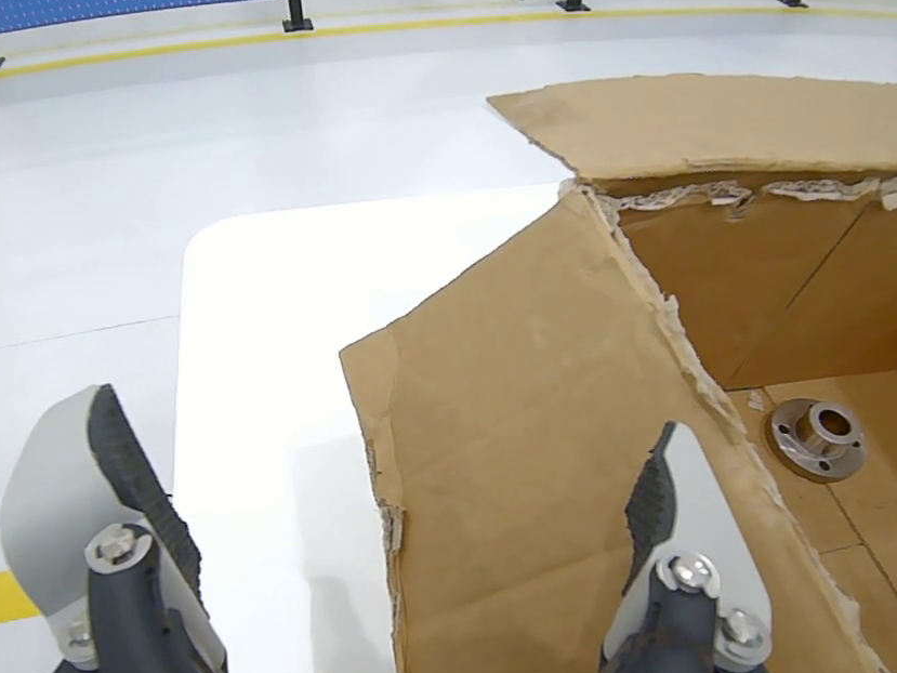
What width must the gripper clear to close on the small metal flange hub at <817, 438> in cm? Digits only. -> 6.3
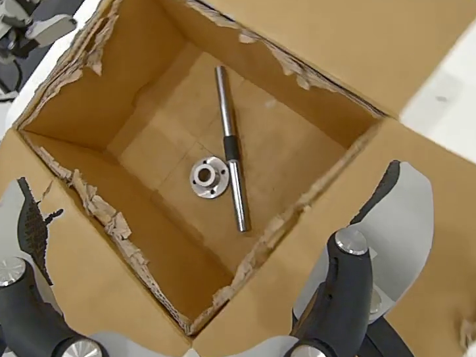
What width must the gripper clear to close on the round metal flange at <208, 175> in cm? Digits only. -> 5.2
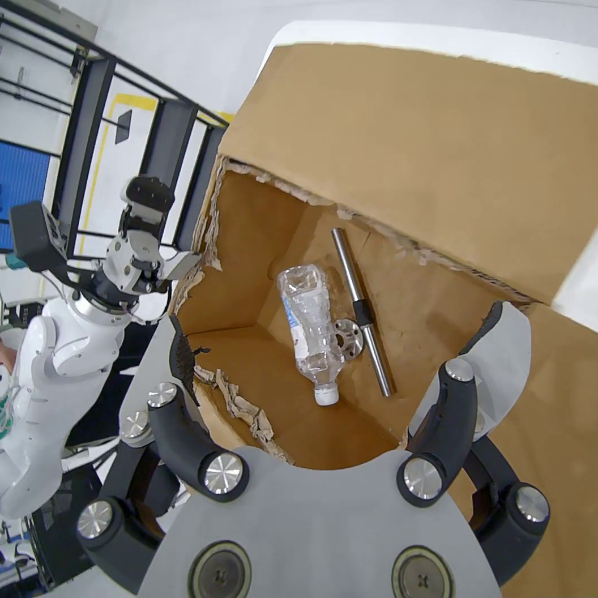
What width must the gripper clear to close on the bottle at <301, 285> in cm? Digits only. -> 5.5
